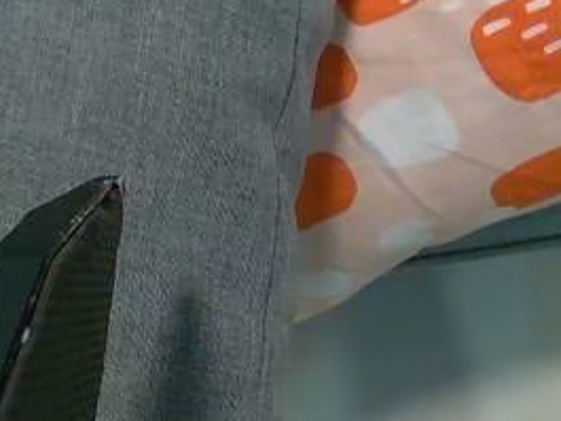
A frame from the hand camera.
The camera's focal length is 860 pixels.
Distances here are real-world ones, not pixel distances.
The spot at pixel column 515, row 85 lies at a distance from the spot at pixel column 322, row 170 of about 0.06 meters.
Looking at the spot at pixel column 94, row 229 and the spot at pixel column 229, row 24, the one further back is the spot at pixel column 229, row 24.
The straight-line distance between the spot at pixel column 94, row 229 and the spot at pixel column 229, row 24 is 0.08 meters.
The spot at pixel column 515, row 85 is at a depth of 0.24 meters.
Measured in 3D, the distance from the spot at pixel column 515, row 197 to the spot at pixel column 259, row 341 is 0.12 meters.
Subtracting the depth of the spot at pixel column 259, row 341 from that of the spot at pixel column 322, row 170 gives 0.09 meters.
